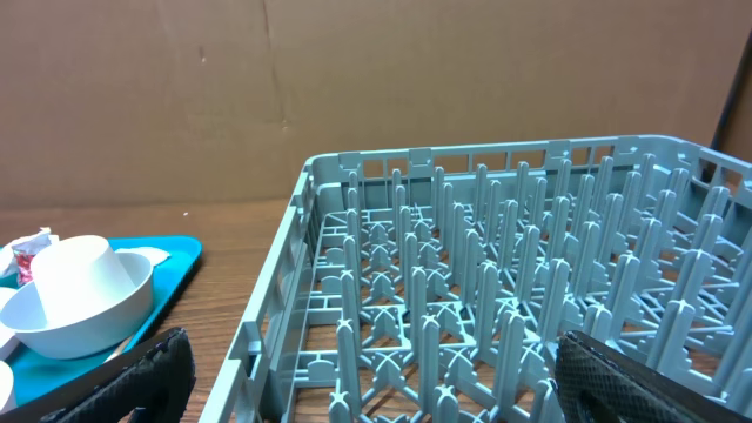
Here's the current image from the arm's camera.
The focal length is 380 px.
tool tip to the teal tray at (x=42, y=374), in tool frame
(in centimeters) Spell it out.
twenty-eight centimetres left, nineteen centimetres down, sixteen centimetres forward
